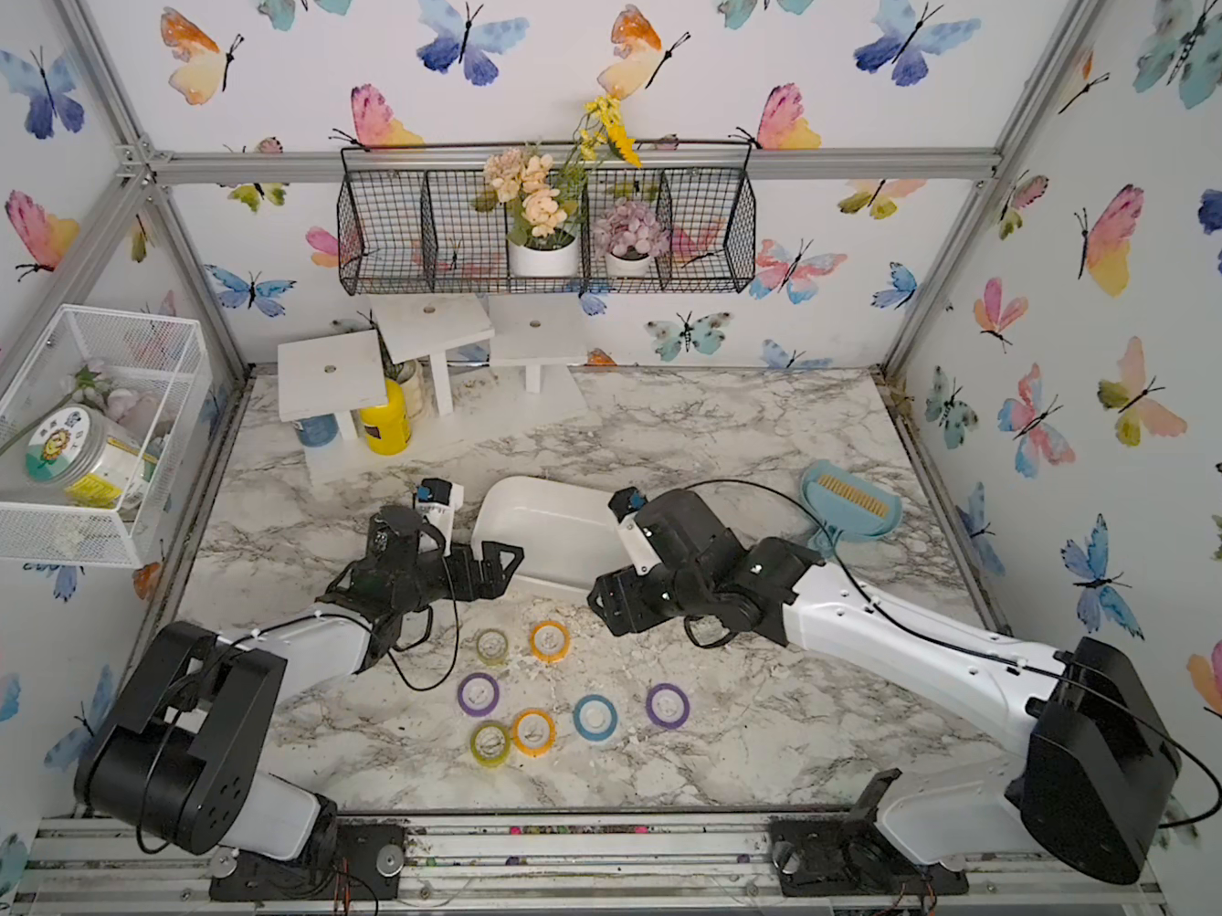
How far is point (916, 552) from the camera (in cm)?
100.3
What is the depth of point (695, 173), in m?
0.949
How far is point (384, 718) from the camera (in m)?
0.861
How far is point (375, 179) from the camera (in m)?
0.953
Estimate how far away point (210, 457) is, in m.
1.177
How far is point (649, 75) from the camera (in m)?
0.891
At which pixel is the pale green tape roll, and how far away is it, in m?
(492, 646), 0.912 m
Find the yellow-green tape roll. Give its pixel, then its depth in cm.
(491, 742), 83.6 cm
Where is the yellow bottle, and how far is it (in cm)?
(385, 426), 103.4 cm
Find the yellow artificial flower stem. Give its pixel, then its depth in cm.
(599, 123), 83.8 cm
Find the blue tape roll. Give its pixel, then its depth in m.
(580, 703), 0.862 m
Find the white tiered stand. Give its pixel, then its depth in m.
(342, 379), 1.012 m
